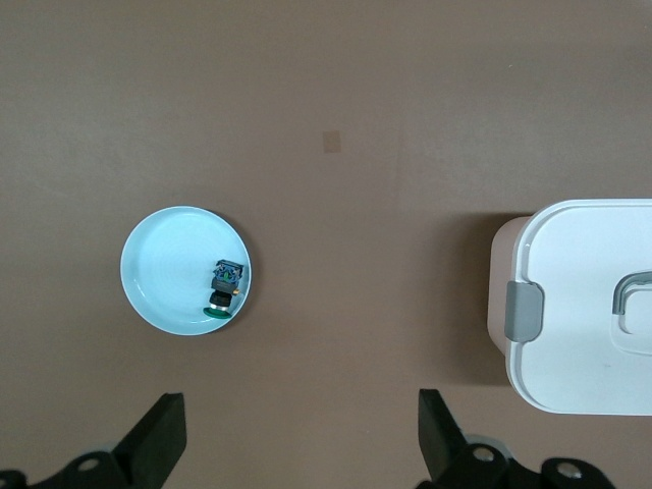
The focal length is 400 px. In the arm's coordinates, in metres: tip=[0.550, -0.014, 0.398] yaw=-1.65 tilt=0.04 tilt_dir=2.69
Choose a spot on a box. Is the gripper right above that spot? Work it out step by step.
Box: at (581, 306)
Spot straight below the gripper: (326, 256)
Offset right in the image ≈ 0.275 m
Offset up in the image ≈ -0.037 m
Image right, in the arm's axes = (cos(yaw), sin(yaw)) = (cos(-1.65), sin(-1.65)) = (-0.079, -0.997)
Image up, in the arm's axes = (-sin(yaw), cos(yaw)) = (0.997, -0.079)
Move = offset right × image right + offset up × image up = 0.275 × (-0.079, -0.997) + (-0.037) × (0.997, -0.079) = (-0.059, -0.271) m
Target = tip + move = (0.550, -0.014) + (-0.059, -0.271) = (0.491, -0.285) m
Length of the move = √((-0.059)² + (-0.271)²) = 0.277 m
Lined up (within 0.02 m)? 0.277 ≥ 0.02, so no
